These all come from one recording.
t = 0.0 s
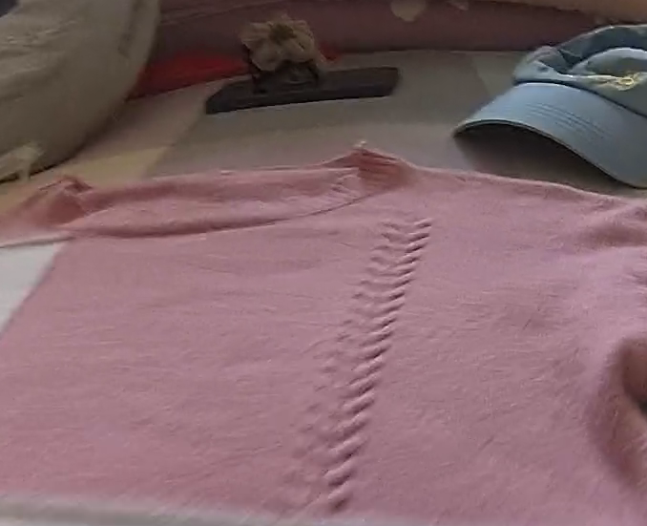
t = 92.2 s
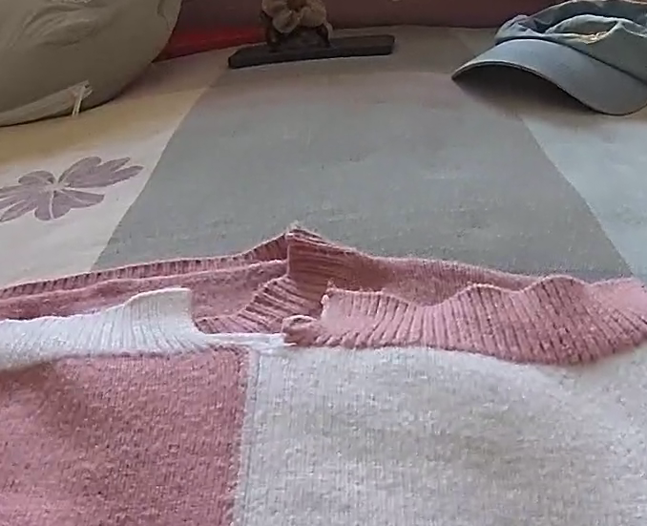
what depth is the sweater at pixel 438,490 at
162 millimetres
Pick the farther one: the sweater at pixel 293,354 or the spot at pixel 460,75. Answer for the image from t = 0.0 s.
The spot at pixel 460,75
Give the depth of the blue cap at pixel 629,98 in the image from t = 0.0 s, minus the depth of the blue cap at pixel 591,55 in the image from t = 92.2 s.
-115 millimetres
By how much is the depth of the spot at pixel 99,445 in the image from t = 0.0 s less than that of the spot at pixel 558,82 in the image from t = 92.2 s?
271 millimetres
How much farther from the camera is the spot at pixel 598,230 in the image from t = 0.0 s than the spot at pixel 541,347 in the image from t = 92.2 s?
105 millimetres
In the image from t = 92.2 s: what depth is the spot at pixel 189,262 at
306 millimetres
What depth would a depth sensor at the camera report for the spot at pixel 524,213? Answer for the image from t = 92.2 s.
343 millimetres
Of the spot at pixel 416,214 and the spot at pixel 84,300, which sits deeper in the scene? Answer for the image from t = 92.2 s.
The spot at pixel 416,214
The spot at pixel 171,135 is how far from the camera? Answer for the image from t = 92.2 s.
506 millimetres
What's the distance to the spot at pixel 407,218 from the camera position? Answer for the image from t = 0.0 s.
355 millimetres
